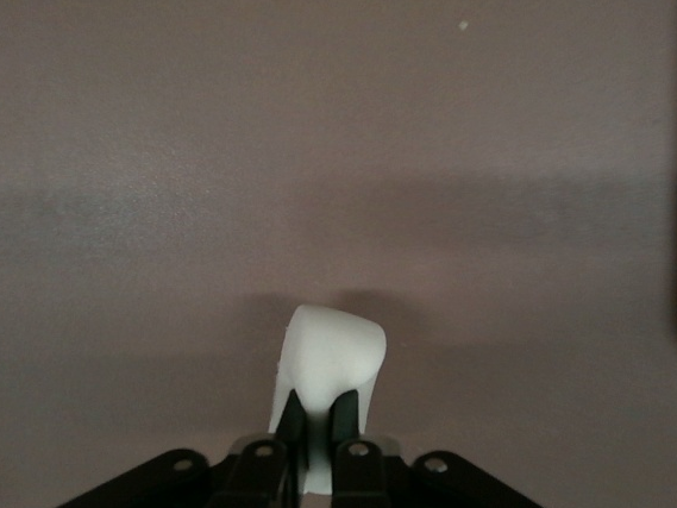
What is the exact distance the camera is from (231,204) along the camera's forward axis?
0.664ft

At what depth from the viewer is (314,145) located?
0.199 meters

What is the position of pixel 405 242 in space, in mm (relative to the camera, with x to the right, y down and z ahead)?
(30, -5, 203)

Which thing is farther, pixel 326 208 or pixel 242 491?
pixel 326 208

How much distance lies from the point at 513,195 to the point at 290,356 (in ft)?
0.394

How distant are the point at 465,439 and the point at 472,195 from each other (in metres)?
0.113

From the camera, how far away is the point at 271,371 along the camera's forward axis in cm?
21.0

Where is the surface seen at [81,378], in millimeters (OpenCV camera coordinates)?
(-117, 57, 212)

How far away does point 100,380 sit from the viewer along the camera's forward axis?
0.212m

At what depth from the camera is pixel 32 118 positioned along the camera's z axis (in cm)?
20.0

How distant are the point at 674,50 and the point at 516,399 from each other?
167mm

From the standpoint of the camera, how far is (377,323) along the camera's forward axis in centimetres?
20.7

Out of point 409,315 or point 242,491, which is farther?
point 409,315

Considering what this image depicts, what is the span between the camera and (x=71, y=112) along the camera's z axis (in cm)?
19.9

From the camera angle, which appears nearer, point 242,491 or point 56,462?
point 242,491

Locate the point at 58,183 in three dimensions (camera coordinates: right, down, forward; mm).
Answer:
(-121, -30, 202)

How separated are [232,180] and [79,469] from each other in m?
0.154

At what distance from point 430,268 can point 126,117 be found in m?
0.146

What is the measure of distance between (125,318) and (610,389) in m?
0.225

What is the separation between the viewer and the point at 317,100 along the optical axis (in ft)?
0.647

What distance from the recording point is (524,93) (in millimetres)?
196
